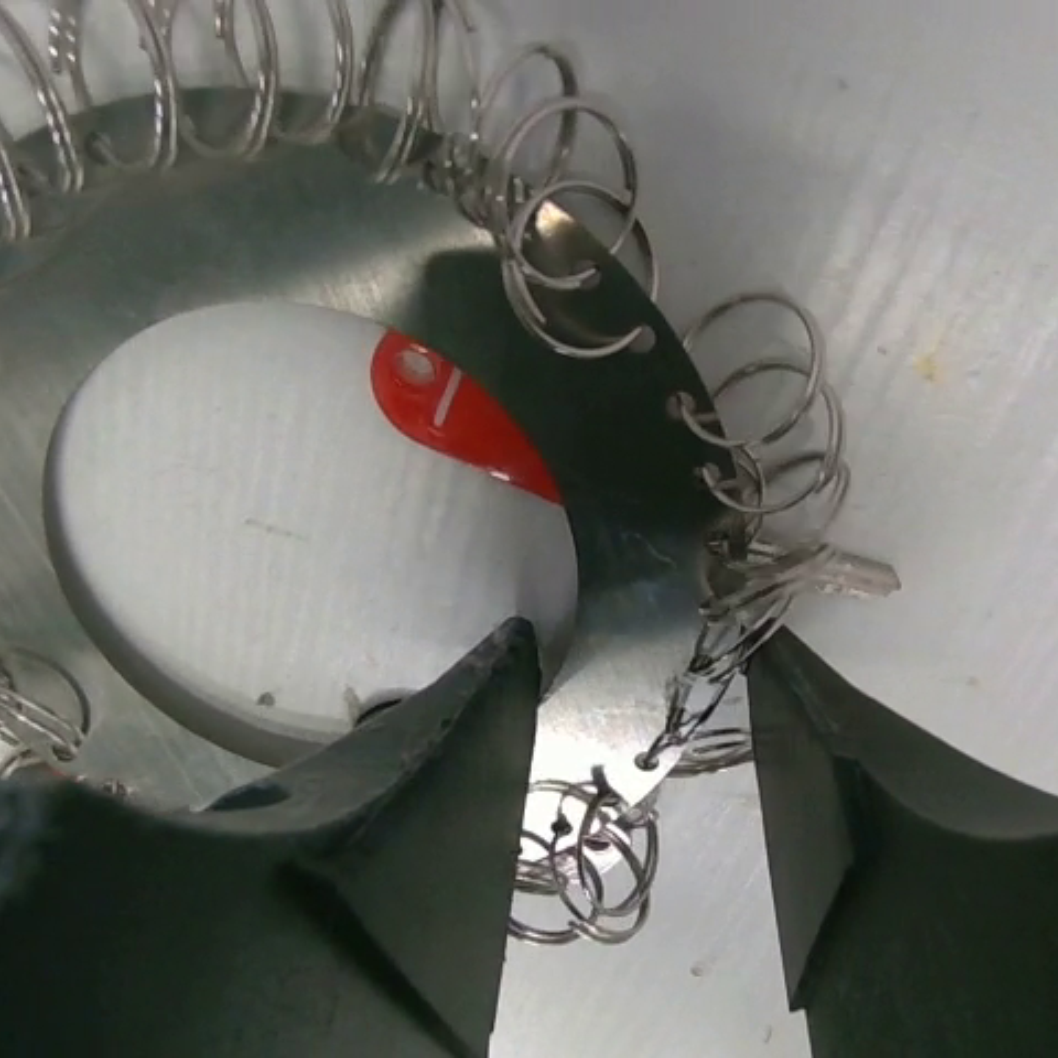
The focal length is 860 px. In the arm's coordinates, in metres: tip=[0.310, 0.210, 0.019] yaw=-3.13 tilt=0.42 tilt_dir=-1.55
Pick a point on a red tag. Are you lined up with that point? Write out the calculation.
Red tag: pixel (424, 395)
Spot straight below the gripper: (643, 636)
Offset right in the picture: about -0.032 m
Offset up in the picture: about 0.043 m
Picture right, in the arm's axes = (cos(yaw), sin(yaw)) = (cos(-3.13), sin(-3.13)) = (-1.000, -0.012)
Picture up, in the arm's axes = (-sin(yaw), cos(yaw)) = (0.012, -1.000)
Move = offset right * picture right + offset up * picture up = -0.032 * (-1.000, -0.012) + 0.043 * (0.012, -1.000) = (0.033, -0.043) m
Target = tip + move = (0.310, 0.210) + (0.033, -0.043) = (0.343, 0.167) m
Distance to move = sqrt(0.033^2 + (-0.043)^2) = 0.054 m
Lined up (within 0.02 m)? 0.054 >= 0.02, so no
